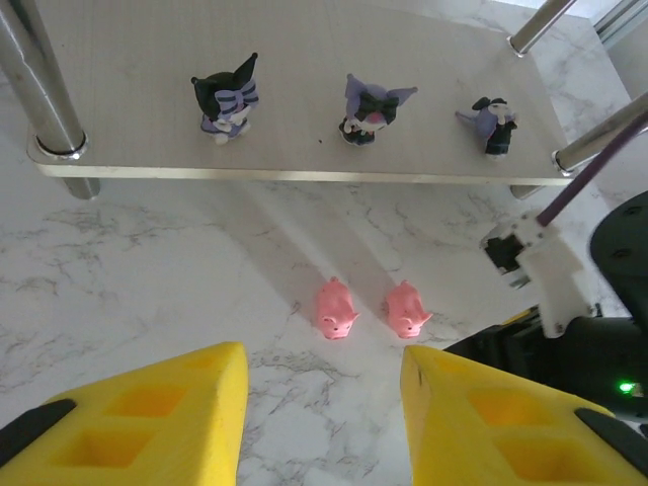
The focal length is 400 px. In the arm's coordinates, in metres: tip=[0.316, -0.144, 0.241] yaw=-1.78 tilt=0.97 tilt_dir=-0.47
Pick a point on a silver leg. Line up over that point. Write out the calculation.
Silver leg: pixel (27, 61)
Going straight down, the gripper lands at: (219, 393)
Gap right in the image ~ -0.122 m
Gap up in the image ~ 0.140 m
Image right, in the arm's axes = (cos(yaw), sin(yaw)) = (cos(-1.78), sin(-1.78)) = (-0.208, -0.978)
Image up, in the arm's axes = (-sin(yaw), cos(yaw)) = (0.978, -0.208)
Move = gap right * image right + gap up * image up = -0.122 * (-0.208, -0.978) + 0.140 * (0.978, -0.208) = (0.162, 0.090) m
Target = tip + move = (0.316, -0.144) + (0.162, 0.090) = (0.478, -0.054) m
Length of the move = sqrt(0.162**2 + 0.090**2) = 0.185 m
Lined up before moving (within 0.02 m)? 0.185 >= 0.02, so no
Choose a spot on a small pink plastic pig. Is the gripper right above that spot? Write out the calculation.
Small pink plastic pig: pixel (336, 313)
Going straight down, the gripper lands at: (219, 393)
Gap right in the image ~ 0.083 m
Gap up in the image ~ 0.063 m
Image right, in the arm's axes = (cos(yaw), sin(yaw)) = (cos(-1.78), sin(-1.78)) = (-0.208, -0.978)
Image up, in the arm's axes = (-sin(yaw), cos(yaw)) = (0.978, -0.208)
Move = gap right * image right + gap up * image up = 0.083 * (-0.208, -0.978) + 0.063 * (0.978, -0.208) = (0.044, -0.094) m
Target = tip + move = (0.316, -0.144) + (0.044, -0.094) = (0.360, -0.238) m
Length of the move = sqrt(0.044**2 + (-0.094)**2) = 0.104 m
Lined up (within 0.02 m)? 0.104 >= 0.02, so no
